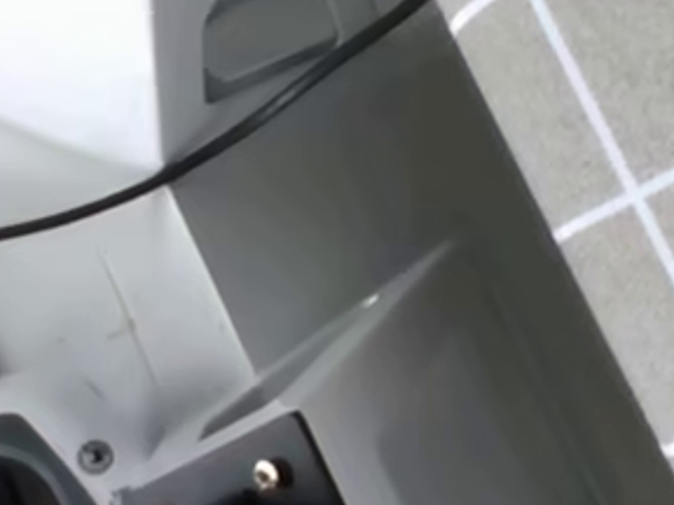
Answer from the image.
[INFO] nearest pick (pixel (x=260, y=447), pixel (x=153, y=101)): pixel (x=260, y=447)
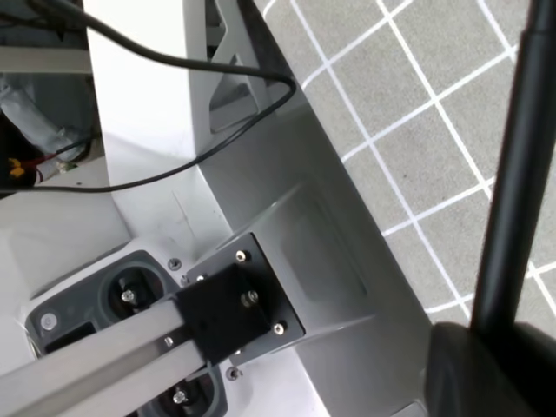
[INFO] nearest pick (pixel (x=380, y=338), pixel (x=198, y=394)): pixel (x=198, y=394)
